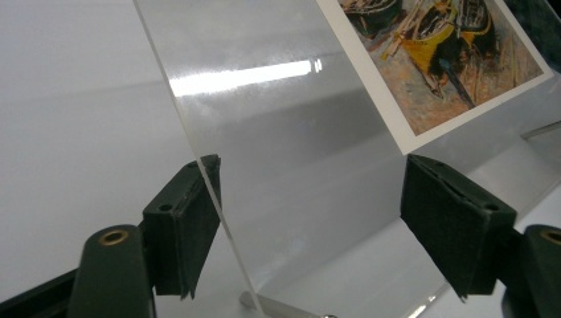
Give me the range from the camera to the spot at pixel (x=209, y=282). Give it in centimetres.
13.6
The spot at pixel (x=253, y=237) or the spot at pixel (x=111, y=239), which one's closer?
spot at pixel (x=111, y=239)
Tell me: the spot at pixel (x=159, y=113) or the spot at pixel (x=52, y=149), which is nearer the camera?
spot at pixel (x=52, y=149)
